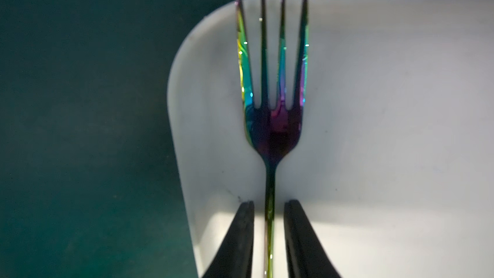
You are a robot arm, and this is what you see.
Q1. For the white tray at <409, 120> to come late in a sideways sweep across the picture, which side should the sweep start on, right or left?
A1. Left

Q2. If only the right half of the picture were kept, would the part of the white tray at <409, 120> be cropped out?
A2. No

